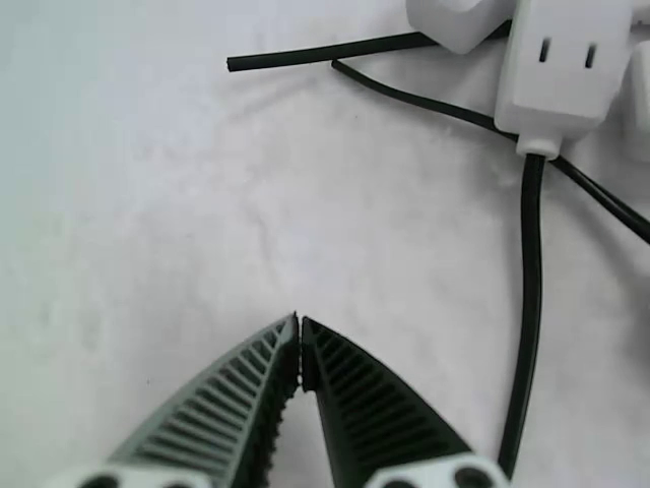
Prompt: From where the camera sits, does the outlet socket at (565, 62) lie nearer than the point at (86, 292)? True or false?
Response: true

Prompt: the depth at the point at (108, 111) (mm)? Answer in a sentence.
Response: In camera coordinates, the point at (108, 111) has a depth of 185 mm.

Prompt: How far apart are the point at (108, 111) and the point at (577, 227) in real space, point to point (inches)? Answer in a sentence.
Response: The point at (108, 111) and the point at (577, 227) are 6.7 in apart.

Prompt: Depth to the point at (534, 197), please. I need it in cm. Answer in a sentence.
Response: Along the camera's viewing axis, the point at (534, 197) is 12.8 cm out.

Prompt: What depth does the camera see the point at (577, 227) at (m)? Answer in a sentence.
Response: The distance from the camera to the point at (577, 227) is 0.128 m.

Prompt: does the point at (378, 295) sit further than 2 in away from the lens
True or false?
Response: true

